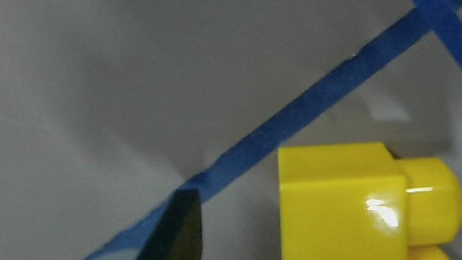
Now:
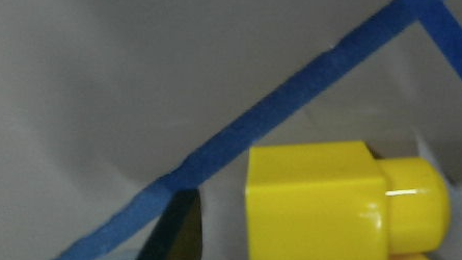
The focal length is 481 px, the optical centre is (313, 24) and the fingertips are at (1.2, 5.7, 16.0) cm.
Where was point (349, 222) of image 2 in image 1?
[373, 216]
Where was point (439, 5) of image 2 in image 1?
[452, 16]
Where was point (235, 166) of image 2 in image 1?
[265, 165]
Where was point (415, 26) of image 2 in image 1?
[431, 36]
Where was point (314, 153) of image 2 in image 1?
[338, 153]
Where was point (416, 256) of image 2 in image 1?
[432, 248]
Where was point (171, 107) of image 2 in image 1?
[205, 110]
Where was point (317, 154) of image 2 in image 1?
[341, 154]
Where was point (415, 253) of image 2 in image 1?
[431, 244]
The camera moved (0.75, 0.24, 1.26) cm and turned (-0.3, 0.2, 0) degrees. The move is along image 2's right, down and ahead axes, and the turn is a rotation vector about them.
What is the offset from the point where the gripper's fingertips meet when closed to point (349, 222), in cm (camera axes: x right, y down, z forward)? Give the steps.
Match in image 1: (373, 216)
Lens distortion: small
With the camera's turn undone = (373, 216) rotated by (0.3, -0.2, 0) degrees = (371, 213)
Disparity in x = 371 - 349 = 22 px
Pixels from centre = 371 - 313 = 58 px
Depth = (focal length · move right - pixels from centre · move ahead) / disparity = (481 · 0.75 - 58 · 1.26) / 22 = (360.75 - 73.08) / 22 = 287.67 / 22 = 13.1 cm
Right of the camera = (x - centre x) · depth / focal length = (349 - 313) · 13.1 / 481 = 1.0 cm
Down from the camera = (y - centre y) · depth / focal length = (222 - 24) · 13.1 / 481 = 5.4 cm
Offset = (right, down, depth) - fingertips = (1.0, 5.4, 13.1) - (1.2, 5.7, 16.0) = (-0.2, -0.3, -2.9) cm
Between the fingers? maybe
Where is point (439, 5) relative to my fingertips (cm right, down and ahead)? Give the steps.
Match in image 1: (452, 16)
Lens distortion: small, but the parallax is too slight for a reliable depth
Depth by eye ≈ 15.7 cm
Right of the camera = (x - centre x) · depth / focal length = (439 - 313) · 15.7 / 481 = 4.1 cm
Down from the camera = (y - centre y) · depth / focal length = (5 - 24) · 15.7 / 481 = -0.6 cm
Offset = (right, down, depth) - fingertips = (4.1, -0.6, 15.7) - (1.2, 5.7, 16.0) = (2.9, -6.3, -0.3) cm
Between the fingers? no
